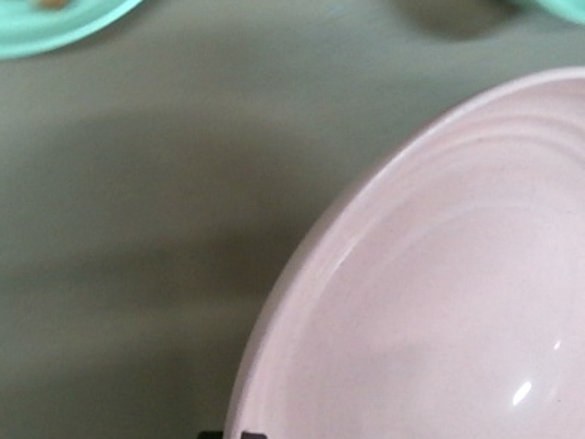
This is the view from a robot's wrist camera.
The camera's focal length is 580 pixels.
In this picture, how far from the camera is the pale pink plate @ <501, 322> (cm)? The depth is 20.1cm.
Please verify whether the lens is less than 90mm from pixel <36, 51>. no
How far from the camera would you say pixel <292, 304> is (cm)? It's 14.7cm away.
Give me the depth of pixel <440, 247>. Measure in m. 0.181m or so.
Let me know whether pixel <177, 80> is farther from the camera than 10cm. yes
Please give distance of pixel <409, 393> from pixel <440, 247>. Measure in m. Roughly 0.051m in a straight line.
